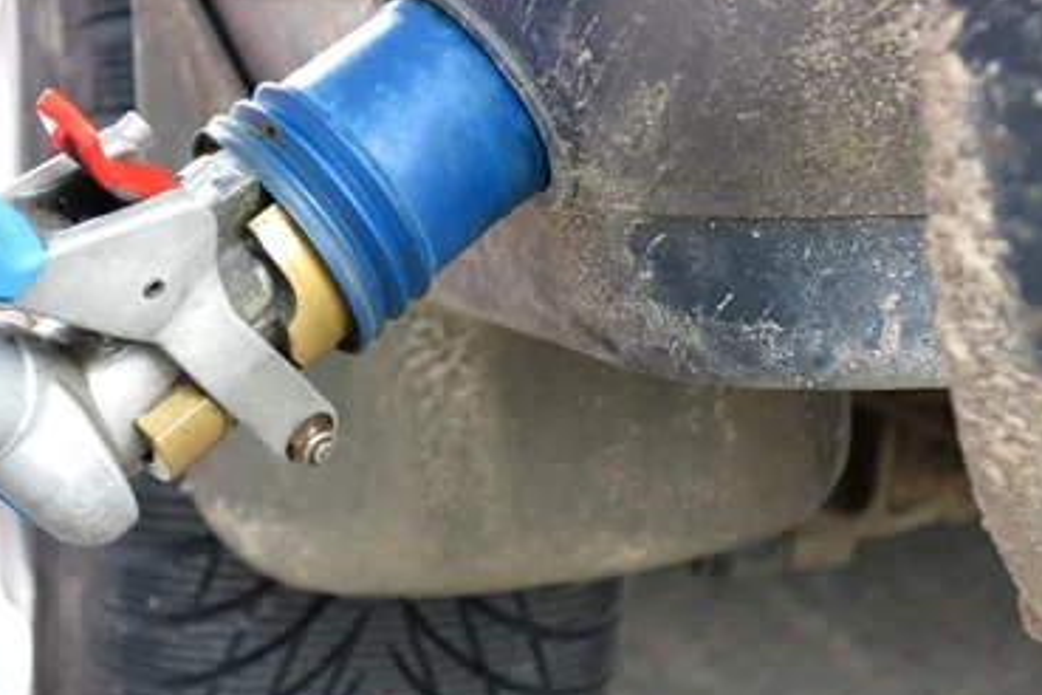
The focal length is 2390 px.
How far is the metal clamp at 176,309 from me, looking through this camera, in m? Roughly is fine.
0.66

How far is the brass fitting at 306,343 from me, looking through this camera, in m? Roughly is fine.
0.68

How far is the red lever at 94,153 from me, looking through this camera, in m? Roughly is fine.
0.68

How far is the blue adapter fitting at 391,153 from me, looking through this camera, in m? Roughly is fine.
0.67

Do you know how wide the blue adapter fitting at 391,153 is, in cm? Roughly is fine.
7

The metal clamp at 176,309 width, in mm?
38

